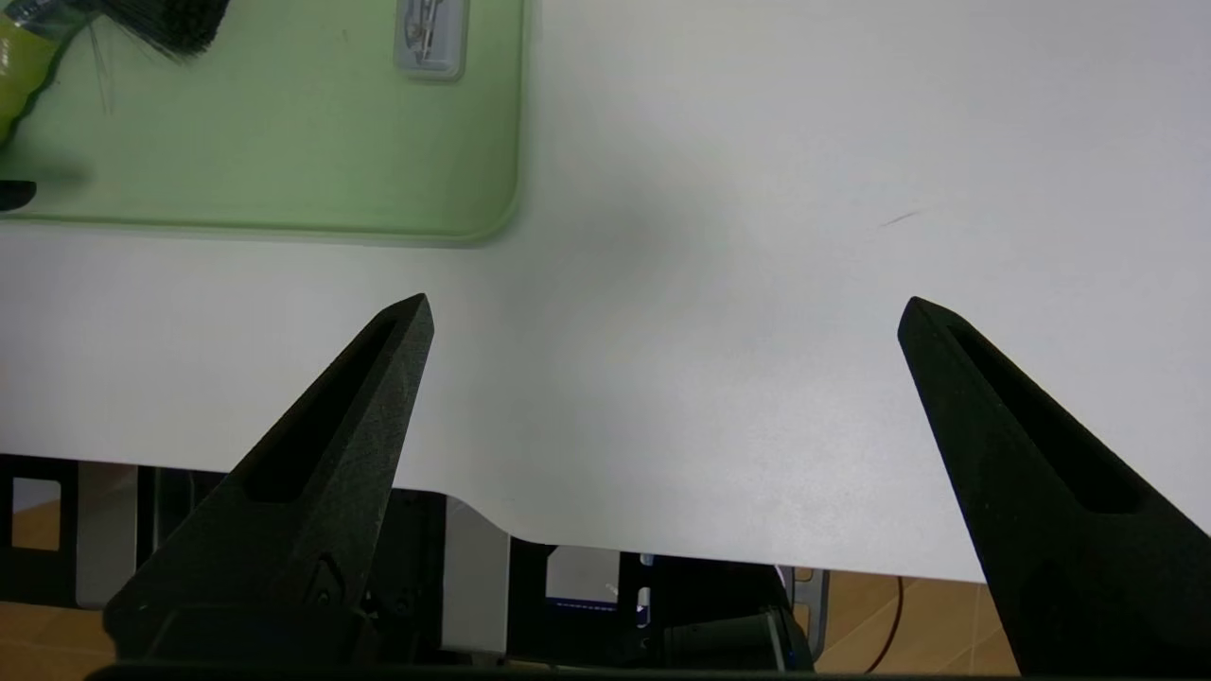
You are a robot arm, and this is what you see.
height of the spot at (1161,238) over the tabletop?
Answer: Approx. 0 mm
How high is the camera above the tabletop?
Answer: Approx. 333 mm
